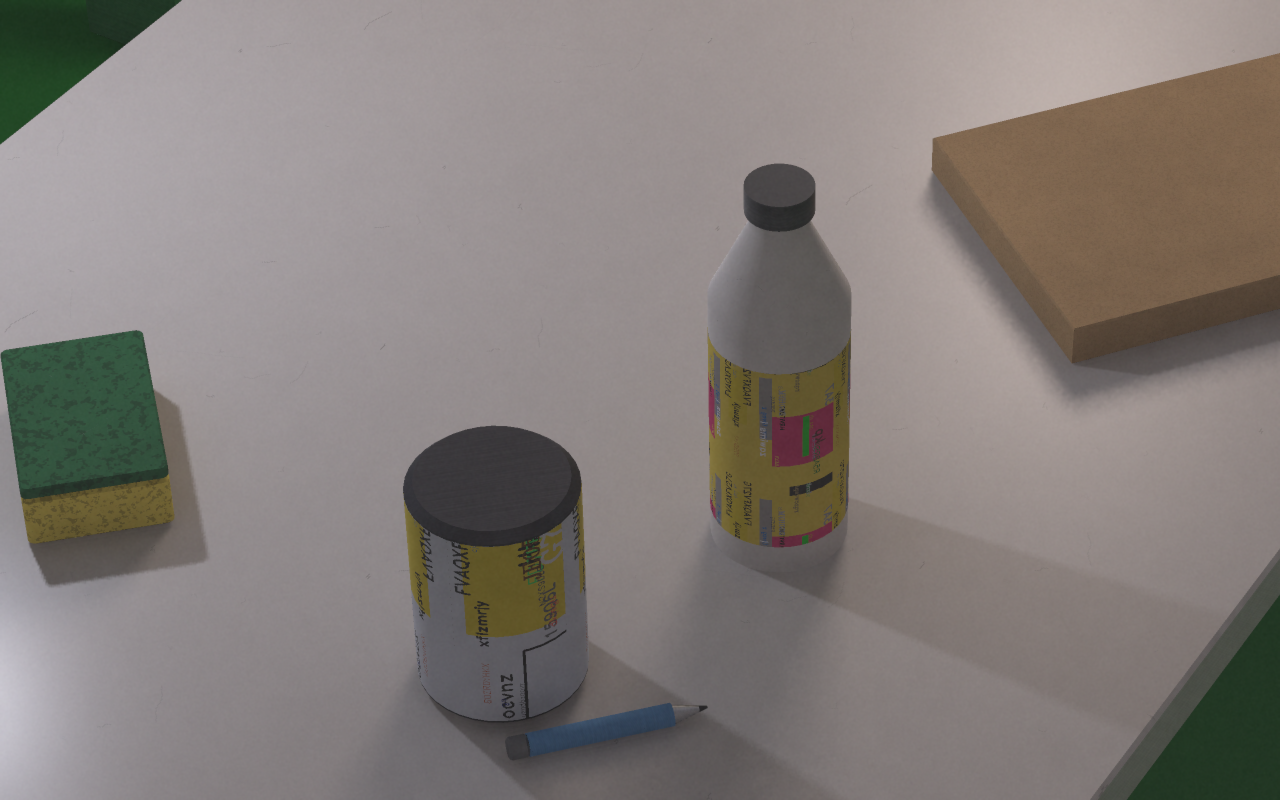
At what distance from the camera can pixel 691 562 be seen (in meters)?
1.735

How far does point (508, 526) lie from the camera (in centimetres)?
159.2

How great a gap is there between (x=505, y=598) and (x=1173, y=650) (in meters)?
0.297

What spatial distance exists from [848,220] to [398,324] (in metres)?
0.231

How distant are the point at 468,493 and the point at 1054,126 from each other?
0.467 metres

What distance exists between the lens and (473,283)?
6.202 ft

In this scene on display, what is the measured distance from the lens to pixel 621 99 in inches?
78.87

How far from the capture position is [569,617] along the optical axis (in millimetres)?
1638

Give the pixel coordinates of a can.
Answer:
[497, 573]

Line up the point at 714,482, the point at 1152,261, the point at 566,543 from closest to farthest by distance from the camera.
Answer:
the point at 566,543
the point at 714,482
the point at 1152,261

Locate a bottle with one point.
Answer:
(779, 383)

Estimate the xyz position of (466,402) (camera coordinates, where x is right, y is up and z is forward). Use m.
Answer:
(-0.081, -0.001, 1.822)

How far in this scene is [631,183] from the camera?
194.9 centimetres

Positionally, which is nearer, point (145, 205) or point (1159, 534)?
point (1159, 534)

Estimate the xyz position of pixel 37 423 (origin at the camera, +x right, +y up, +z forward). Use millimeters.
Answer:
(-272, -11, 1766)

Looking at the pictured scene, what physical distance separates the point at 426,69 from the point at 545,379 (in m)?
0.261

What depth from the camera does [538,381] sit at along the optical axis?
1833 mm

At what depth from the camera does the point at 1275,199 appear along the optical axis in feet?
6.208

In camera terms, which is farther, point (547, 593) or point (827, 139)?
point (827, 139)
